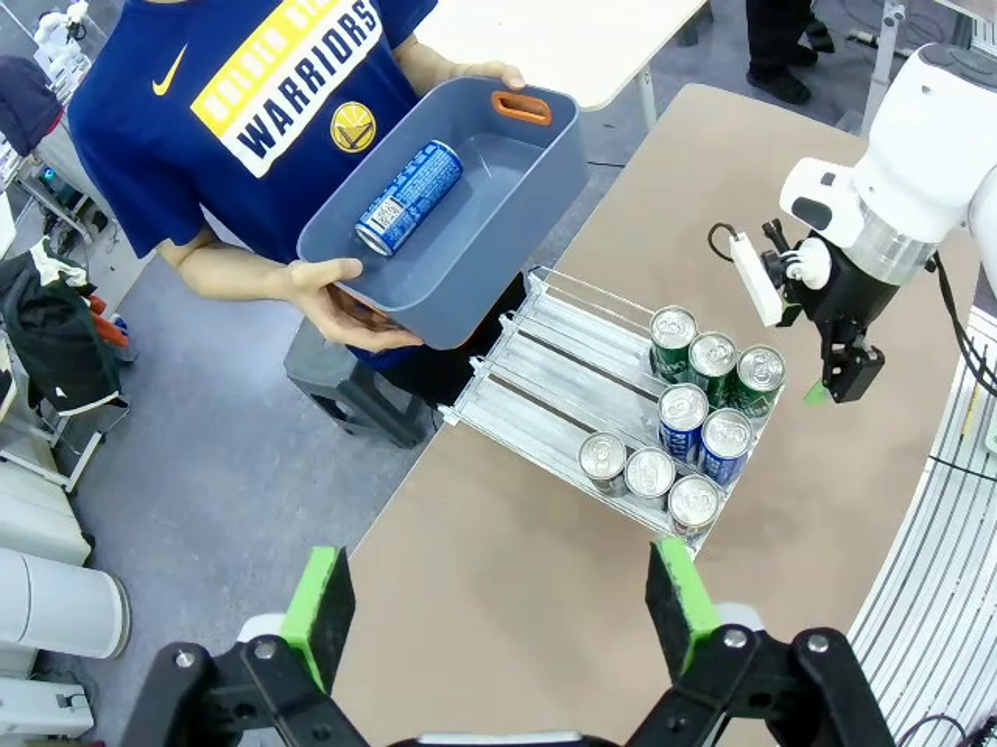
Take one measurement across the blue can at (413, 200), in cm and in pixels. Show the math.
Real size ≈ 5.0 cm
Endpoints: (392, 182), (428, 213)
Size in pixels = √((428 − 392)² + (213 − 182)²) = 48 px
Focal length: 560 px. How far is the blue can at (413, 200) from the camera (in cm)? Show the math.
Depth = focal length × real size ÷ size in pixels = 560 × 5.0 ÷ 48 = 58.3 cm
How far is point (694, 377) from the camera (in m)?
0.58
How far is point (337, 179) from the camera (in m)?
0.63
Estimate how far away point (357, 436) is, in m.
1.86
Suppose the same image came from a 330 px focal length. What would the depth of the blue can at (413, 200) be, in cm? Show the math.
Depth = focal length × real size ÷ size in pixels = 330 × 5.0 ÷ 48 = 34.4 cm
